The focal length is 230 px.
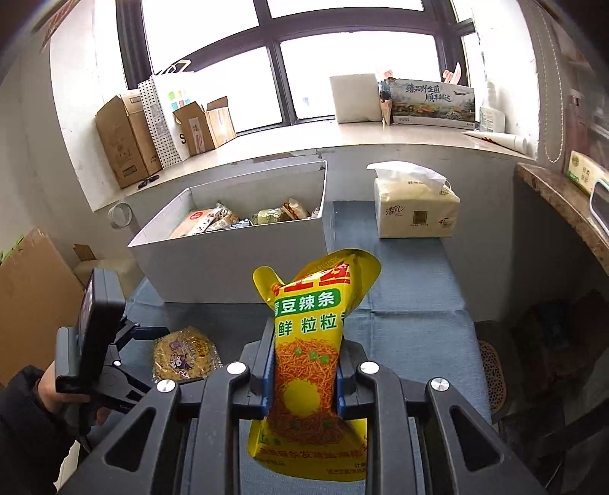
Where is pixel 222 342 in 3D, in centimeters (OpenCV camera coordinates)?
(-9.9, 9.9, 27.3)

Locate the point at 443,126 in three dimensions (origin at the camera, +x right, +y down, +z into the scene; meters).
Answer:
(0.462, -0.442, 0.554)

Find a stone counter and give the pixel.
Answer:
[563,202]

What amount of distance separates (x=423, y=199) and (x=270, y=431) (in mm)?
347

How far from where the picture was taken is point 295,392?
0.269 ft

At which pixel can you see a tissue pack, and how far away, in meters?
(415, 209), 0.322 meters

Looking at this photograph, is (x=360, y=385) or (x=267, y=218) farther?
(x=267, y=218)

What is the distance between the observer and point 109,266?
2.539 feet

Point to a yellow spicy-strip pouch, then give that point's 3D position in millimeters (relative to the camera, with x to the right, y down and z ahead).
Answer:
[310,343], at (4, 32, 90)

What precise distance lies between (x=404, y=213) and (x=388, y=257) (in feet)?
0.239

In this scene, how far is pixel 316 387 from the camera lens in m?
0.080

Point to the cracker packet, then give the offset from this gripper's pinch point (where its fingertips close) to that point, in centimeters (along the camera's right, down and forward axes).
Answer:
(185, 354), offset (-14.0, 7.3, 11.4)

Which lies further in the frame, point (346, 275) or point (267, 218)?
point (267, 218)

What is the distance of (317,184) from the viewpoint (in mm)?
396

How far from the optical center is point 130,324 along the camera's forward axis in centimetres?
23.9

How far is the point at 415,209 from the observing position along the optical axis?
322mm

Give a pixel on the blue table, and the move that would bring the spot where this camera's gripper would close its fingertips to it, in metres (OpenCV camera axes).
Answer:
[411,301], offset (0.138, 0.010, 0.137)

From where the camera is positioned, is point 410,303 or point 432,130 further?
point 432,130

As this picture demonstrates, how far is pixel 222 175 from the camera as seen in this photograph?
503mm

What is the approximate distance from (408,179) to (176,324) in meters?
0.425

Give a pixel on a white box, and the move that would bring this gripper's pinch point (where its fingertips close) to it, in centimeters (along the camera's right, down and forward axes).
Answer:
(356, 99), offset (18.6, -58.2, 49.4)

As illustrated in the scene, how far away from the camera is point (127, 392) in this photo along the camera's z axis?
0.142 meters

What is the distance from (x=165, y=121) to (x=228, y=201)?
584mm
